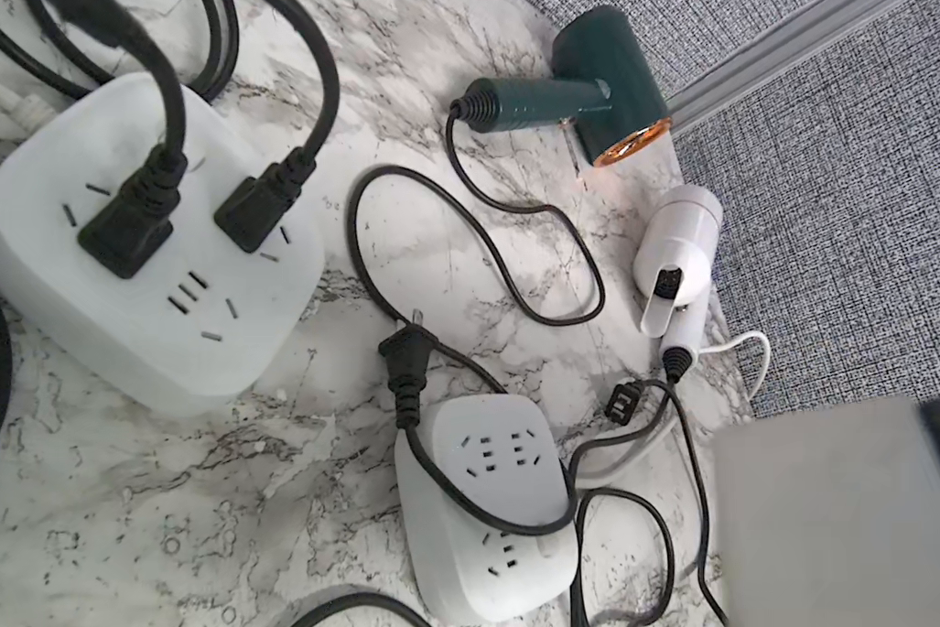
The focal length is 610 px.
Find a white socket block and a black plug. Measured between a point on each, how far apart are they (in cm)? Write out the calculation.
White socket block: at (180, 331), depth: about 19.6 cm
Black plug: at (260, 202), depth: about 21.3 cm
Gap across the image: about 4.7 cm
Depth gap = 21.3 - 19.6 = 1.7 cm
Total distance = sqrt(gap across the image^2 + depth gap^2) = sqrt(4.7^2 + 1.7^2) = 5.0 cm
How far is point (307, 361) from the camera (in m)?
0.265
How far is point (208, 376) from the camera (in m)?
0.199
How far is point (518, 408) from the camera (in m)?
0.317
